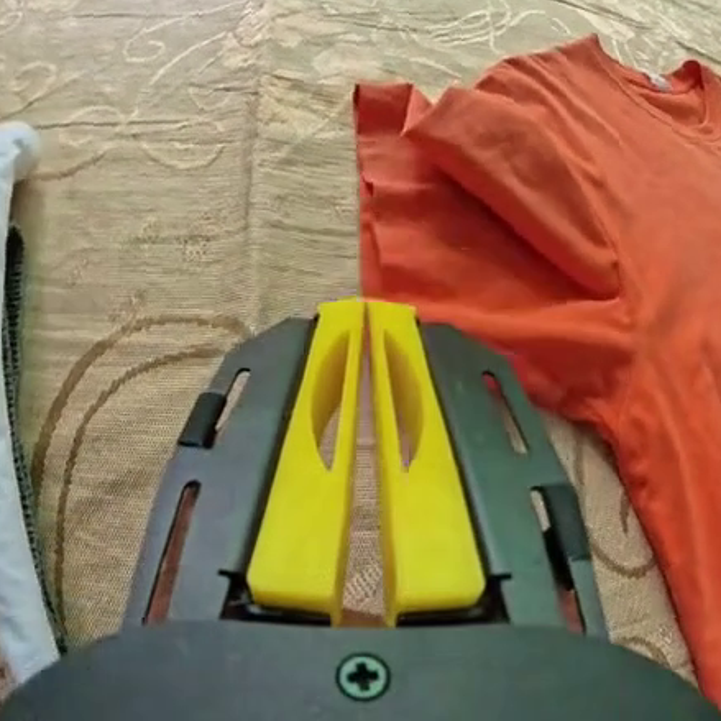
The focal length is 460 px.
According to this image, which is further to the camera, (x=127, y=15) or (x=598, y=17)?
(x=598, y=17)

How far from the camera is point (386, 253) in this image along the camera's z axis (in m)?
0.29

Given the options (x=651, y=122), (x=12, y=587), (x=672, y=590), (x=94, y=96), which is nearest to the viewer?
(x=12, y=587)

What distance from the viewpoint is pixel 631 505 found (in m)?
0.26

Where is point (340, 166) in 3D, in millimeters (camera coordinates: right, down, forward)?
(-15, -140, 319)

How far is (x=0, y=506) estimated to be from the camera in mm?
159

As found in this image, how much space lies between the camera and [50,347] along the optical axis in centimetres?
24.0

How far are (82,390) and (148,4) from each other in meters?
0.43

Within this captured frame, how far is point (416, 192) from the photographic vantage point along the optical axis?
0.31 m

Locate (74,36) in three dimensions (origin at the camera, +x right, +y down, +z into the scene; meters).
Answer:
(-0.297, -0.323, 0.347)

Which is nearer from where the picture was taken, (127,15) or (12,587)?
(12,587)

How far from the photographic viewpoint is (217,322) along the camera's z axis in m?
0.26

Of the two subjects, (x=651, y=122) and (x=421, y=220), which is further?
(x=651, y=122)

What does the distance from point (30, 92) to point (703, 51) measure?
41.17 inches

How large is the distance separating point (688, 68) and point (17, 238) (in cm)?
83.2

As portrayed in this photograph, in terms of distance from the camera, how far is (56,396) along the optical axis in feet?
0.76

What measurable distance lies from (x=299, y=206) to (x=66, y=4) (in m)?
0.43

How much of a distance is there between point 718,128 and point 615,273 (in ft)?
1.36

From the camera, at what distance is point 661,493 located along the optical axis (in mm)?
250

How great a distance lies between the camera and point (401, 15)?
42.2cm

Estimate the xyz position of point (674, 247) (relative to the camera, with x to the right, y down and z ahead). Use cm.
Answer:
(27.4, -9.3, 34.2)

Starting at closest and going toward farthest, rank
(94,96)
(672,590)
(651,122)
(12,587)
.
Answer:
(12,587) → (672,590) → (94,96) → (651,122)

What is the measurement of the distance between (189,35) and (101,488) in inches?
15.97
